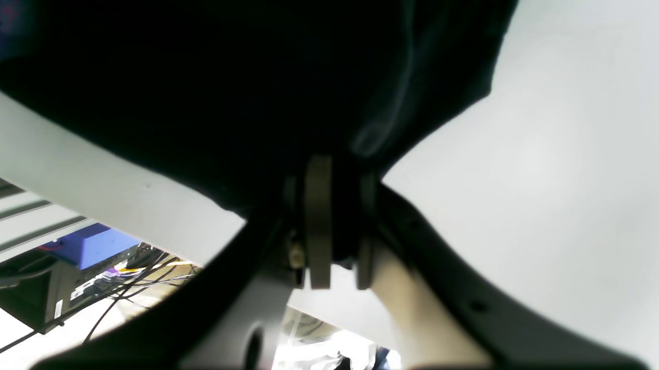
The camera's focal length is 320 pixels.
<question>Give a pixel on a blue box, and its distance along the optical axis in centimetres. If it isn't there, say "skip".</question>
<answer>(x=90, y=246), 32.4 cm</answer>
